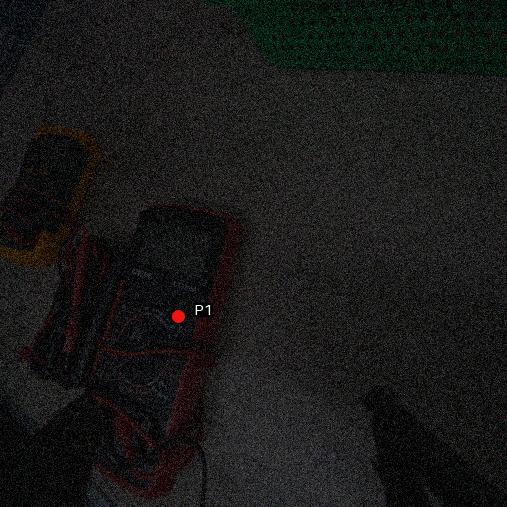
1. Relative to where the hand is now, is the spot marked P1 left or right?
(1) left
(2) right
(1) left
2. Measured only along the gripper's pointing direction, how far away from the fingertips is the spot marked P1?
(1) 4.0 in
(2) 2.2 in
(1) 4.0 in
